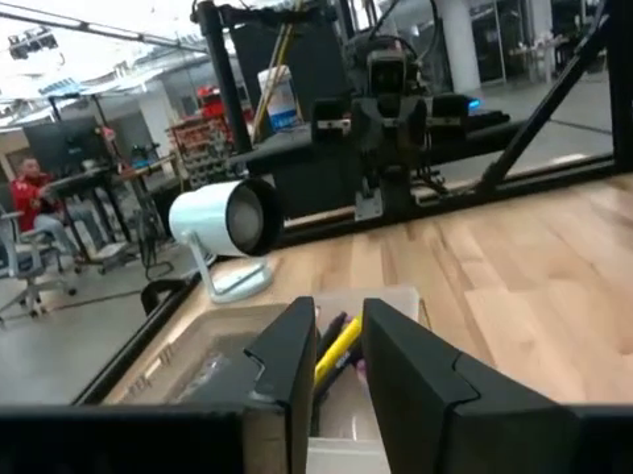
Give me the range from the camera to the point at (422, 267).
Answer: The distance between the lens and the point at (422, 267) is 0.56 metres.
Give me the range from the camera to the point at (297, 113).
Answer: The distance between the lens and the point at (297, 113) is 1.37 metres.
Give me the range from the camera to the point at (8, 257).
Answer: The distance between the lens and the point at (8, 257) is 3.07 metres.
